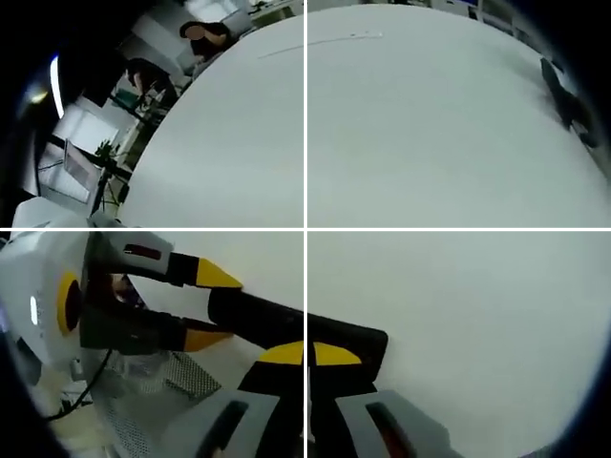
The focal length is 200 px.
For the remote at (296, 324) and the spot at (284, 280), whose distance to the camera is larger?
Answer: The spot at (284, 280)
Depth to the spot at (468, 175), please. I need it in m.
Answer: 0.115 metres
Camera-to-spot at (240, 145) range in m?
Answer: 0.221 metres
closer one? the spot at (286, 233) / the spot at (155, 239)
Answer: The spot at (155, 239)
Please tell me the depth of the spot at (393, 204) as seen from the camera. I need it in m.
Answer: 0.136 metres
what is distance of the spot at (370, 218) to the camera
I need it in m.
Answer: 0.140 metres
